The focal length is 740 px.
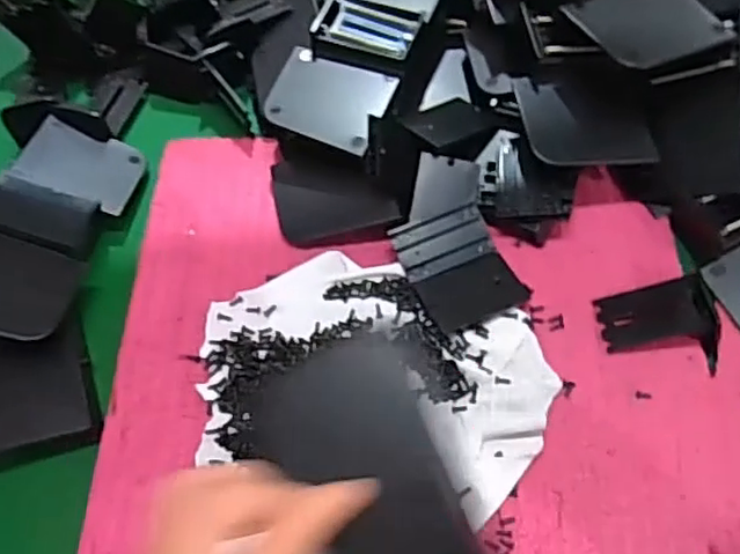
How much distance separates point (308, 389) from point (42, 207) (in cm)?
18.9

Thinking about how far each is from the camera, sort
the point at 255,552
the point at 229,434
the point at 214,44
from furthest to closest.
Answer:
the point at 214,44, the point at 229,434, the point at 255,552

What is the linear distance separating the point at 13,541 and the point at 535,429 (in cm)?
27.3

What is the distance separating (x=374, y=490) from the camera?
280 mm

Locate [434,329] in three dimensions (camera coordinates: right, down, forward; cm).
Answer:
(3.5, 3.0, 40.2)

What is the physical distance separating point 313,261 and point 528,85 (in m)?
0.159

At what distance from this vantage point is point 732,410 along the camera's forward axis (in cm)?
37.3

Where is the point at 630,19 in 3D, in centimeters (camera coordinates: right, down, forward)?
(14.2, -13.9, 41.2)

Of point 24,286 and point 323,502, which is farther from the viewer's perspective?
point 24,286

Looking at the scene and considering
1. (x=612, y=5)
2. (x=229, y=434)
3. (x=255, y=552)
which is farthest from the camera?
(x=612, y=5)

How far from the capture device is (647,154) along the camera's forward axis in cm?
41.9

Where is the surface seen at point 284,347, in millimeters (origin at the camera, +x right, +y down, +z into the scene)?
(-47, 40, 404)

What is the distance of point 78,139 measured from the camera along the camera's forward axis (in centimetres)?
47.8

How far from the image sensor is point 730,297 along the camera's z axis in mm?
403

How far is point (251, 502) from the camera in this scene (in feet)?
0.845

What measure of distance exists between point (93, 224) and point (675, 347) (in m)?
0.343

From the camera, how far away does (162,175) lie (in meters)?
0.481

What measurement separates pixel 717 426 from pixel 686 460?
26 mm

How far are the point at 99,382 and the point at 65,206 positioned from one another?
0.344ft

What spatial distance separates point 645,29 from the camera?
1.344 ft

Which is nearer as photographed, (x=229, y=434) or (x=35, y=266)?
(x=229, y=434)

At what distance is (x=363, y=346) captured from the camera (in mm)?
400

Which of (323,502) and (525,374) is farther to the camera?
(525,374)
